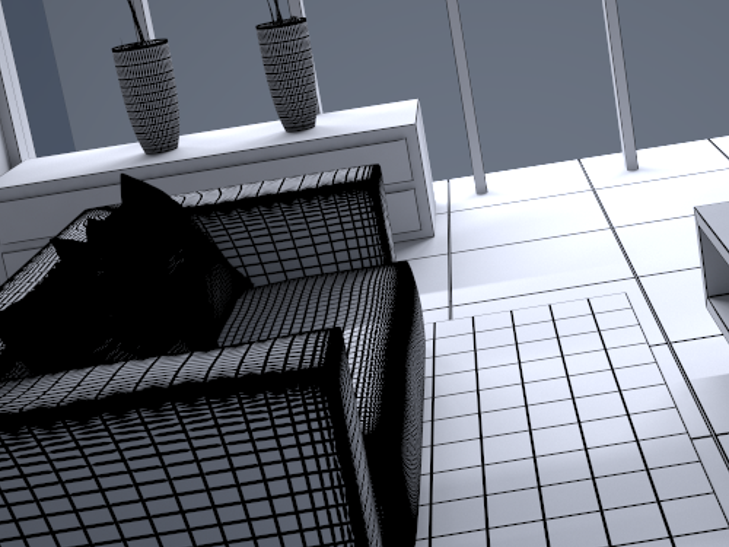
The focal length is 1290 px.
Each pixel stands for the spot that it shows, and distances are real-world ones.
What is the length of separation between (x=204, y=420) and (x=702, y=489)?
3.56 feet

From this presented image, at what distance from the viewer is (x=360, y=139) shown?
4.87 m

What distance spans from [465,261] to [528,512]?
190cm

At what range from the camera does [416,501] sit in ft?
8.69

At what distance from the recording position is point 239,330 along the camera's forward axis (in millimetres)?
3333

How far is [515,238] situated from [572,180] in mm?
817

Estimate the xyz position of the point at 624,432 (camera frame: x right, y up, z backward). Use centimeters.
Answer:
(61, -37, -302)

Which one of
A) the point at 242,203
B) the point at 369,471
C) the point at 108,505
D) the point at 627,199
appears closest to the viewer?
the point at 108,505

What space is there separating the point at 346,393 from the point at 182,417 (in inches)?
11.1

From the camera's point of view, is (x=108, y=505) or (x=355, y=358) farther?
(x=355, y=358)

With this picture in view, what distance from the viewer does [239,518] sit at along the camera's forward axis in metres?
2.31

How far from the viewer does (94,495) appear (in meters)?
2.31

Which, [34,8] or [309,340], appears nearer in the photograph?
[309,340]

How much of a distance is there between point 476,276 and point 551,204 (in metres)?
0.86

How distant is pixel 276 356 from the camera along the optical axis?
7.57 feet

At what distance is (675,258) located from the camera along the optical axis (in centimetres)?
418

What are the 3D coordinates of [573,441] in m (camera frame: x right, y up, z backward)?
(0.49, -0.39, -3.03)

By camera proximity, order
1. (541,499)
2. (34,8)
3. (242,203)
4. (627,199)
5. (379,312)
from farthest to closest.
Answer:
1. (34,8)
2. (627,199)
3. (242,203)
4. (379,312)
5. (541,499)

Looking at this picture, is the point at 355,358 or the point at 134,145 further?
the point at 134,145

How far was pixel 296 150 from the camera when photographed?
16.1 feet

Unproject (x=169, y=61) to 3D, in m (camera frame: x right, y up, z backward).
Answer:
(-0.76, 0.83, -5.09)

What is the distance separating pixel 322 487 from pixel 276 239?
4.67 feet

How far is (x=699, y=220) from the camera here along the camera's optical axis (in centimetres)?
326
